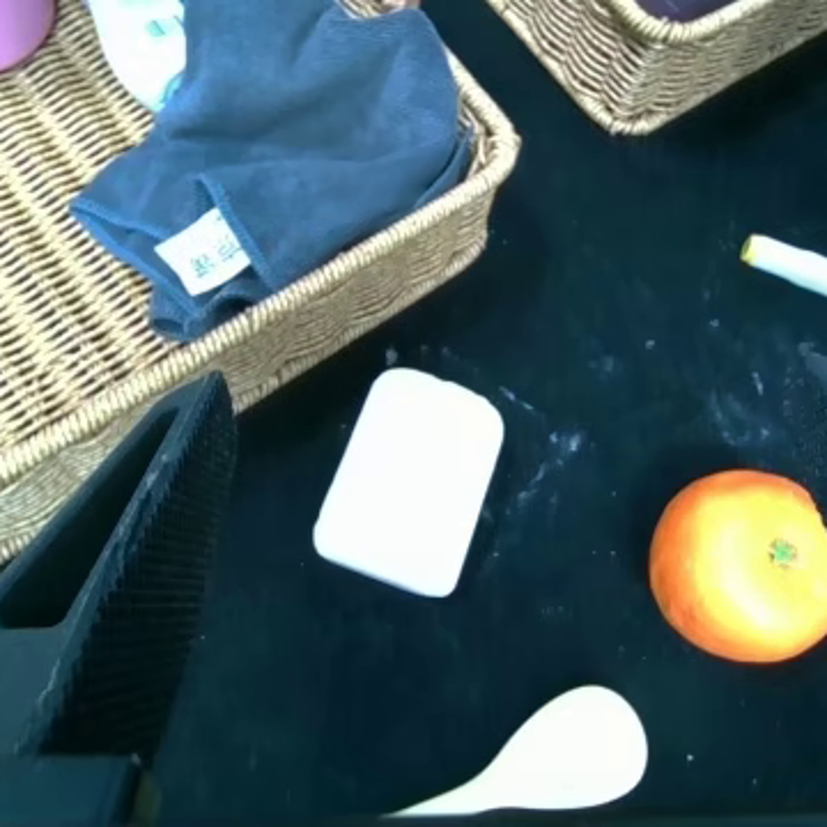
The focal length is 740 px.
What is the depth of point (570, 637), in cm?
30.4
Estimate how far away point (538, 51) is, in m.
0.414
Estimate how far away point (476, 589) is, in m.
0.306
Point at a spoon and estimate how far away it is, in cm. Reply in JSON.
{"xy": [566, 766], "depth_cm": 27.9}
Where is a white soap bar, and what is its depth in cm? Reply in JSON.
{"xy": [407, 492], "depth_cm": 29.5}
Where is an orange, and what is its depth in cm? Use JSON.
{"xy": [750, 584], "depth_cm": 27.0}
